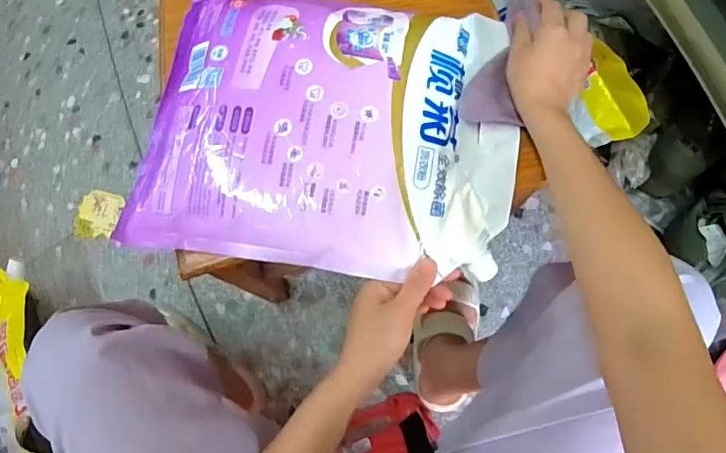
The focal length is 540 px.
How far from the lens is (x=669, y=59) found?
686 millimetres

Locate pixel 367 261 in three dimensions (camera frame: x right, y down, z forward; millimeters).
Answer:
(4, 30, 461)

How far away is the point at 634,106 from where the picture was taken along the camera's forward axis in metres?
0.54

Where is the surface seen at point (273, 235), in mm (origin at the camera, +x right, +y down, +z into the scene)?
(-76, 7, 452)

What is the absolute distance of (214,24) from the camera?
18.76 inches

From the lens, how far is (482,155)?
1.573 feet

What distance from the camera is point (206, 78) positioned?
18.07 inches

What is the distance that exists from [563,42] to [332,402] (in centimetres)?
38.0

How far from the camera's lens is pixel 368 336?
445mm

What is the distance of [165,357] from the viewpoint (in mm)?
440

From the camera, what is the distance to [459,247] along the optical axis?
1.529 ft

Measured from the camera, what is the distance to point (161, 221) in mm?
446

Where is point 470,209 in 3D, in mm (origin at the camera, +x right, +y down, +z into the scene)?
(95, -16, 468)
